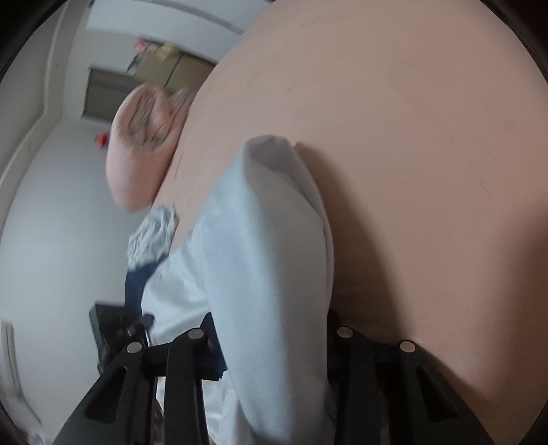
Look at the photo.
Input: Please determine whether the spot at pixel (364, 350) is closer to the camera than the spot at pixel (384, 151). Yes or no?
Output: yes
Input: Compute the depth of the spot at pixel (143, 148) in camera coordinates. Give it in cm. Just the number.
Output: 79.0
Input: Find the depth of the spot at pixel (195, 201). Give it in cm. Just the number.
Output: 32.2
Input: How far is the spot at pixel (195, 201) to the spot at pixel (324, 383) (cm)? Just the number.
Output: 31.9
Input: Estimate how far the spot at pixel (421, 87) lies from the spot at pixel (293, 370) in the physical scene. Give it in cm. Just the number.
Output: 14.6
Input: The spot at pixel (293, 370) is how far from the camera (cm)? Just the number.
Output: 6.0
Input: What distance separates the spot at pixel (143, 148) from the spot at pixel (364, 350) (cm)? Just the number.
Output: 108.0
Input: camera to the spot at pixel (324, 383) distance pls
Give it in cm. Just the number.
Output: 6.3
